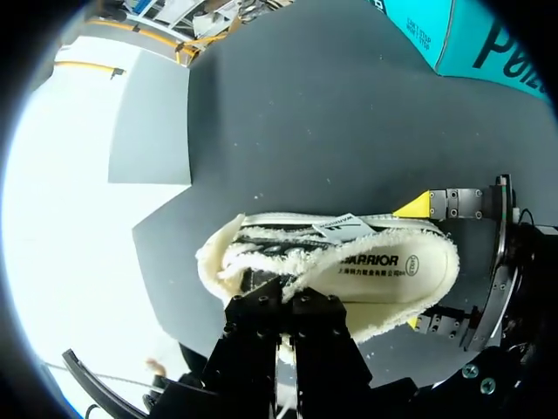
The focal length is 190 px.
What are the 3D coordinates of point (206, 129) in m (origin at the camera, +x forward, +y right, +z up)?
(0.239, -0.118, 0.128)

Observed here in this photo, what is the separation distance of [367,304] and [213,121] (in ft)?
0.958

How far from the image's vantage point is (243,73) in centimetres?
20.6

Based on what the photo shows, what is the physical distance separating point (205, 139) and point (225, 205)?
109 mm

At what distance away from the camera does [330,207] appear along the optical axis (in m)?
0.173

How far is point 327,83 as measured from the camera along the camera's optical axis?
6.35 inches

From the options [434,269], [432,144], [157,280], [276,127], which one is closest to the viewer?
[434,269]

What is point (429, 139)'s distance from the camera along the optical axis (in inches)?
4.89

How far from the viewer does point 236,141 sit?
0.706ft

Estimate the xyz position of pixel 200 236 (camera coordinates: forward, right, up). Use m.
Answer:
(0.254, -0.124, -0.032)

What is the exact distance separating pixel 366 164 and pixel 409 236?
0.079m

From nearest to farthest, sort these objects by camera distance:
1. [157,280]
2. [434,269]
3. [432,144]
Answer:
1. [434,269]
2. [432,144]
3. [157,280]

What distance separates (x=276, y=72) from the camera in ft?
0.607

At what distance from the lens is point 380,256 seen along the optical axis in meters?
0.126

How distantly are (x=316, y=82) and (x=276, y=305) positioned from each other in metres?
0.213

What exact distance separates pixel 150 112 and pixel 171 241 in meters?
0.232

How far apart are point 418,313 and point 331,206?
0.126 m

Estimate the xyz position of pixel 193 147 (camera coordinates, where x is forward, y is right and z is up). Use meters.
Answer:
(0.252, -0.142, 0.107)

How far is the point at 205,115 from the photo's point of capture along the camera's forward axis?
24.0cm

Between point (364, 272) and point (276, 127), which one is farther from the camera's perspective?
point (276, 127)

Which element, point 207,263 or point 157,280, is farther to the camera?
point 157,280

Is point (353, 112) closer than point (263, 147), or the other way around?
point (353, 112)

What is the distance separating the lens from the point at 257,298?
87 millimetres
